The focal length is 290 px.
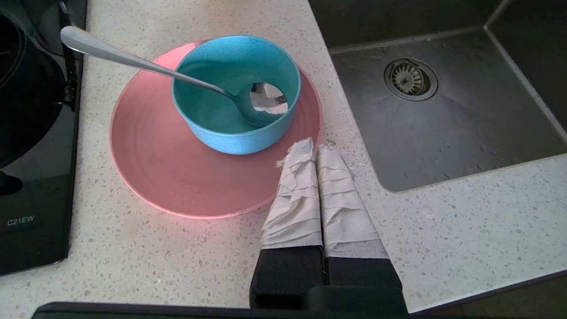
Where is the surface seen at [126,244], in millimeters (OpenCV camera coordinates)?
(-139, 73, 252)

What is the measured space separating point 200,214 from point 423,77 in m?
0.60

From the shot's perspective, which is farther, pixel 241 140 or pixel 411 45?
pixel 411 45

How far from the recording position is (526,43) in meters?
0.61

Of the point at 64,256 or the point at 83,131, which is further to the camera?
the point at 83,131

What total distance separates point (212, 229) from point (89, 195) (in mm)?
124

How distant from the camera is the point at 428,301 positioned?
24.8 cm

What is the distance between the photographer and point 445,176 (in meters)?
0.53

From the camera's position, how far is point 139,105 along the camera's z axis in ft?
0.93

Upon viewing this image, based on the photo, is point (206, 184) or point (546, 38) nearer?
point (206, 184)

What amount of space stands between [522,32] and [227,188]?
2.408ft

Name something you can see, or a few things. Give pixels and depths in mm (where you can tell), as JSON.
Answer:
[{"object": "black hob", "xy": [30, 185], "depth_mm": 266}, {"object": "plate", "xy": [177, 177], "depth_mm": 266}, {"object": "bowl", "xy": [234, 128]}]

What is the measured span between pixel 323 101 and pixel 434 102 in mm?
399

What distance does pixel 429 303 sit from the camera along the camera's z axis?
24.7 cm

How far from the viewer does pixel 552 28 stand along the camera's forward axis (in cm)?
56.0

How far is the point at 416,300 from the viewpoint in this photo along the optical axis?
247 millimetres

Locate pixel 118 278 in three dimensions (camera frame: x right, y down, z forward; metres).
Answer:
(-0.138, 0.098, 0.240)

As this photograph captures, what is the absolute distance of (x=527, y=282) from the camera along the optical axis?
10.02 inches
